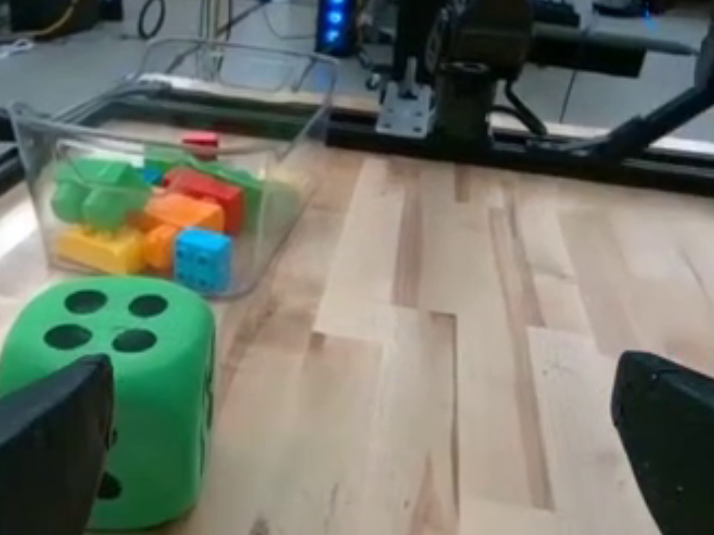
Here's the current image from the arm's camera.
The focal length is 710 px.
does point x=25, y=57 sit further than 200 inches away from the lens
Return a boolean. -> false
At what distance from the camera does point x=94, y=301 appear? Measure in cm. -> 29.0 centimetres
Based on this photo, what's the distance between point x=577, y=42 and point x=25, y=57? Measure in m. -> 3.594 metres
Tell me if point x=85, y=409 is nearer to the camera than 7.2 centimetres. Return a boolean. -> false
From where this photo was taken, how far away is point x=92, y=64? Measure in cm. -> 384.3 centimetres
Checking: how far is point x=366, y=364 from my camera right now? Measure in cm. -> 40.6 centimetres
